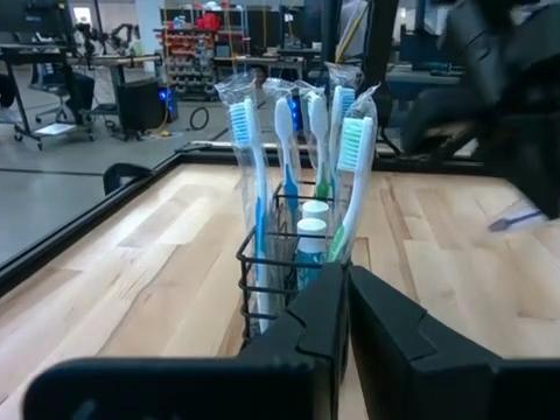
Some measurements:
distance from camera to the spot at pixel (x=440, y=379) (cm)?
5 cm.
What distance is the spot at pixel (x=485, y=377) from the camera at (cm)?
4 cm.
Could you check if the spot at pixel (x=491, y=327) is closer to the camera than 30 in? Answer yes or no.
Yes.
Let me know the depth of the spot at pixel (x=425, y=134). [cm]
28 cm.
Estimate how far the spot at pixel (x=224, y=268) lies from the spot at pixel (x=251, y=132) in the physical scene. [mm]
219 mm.
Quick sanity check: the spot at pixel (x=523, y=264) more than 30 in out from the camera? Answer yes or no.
No.
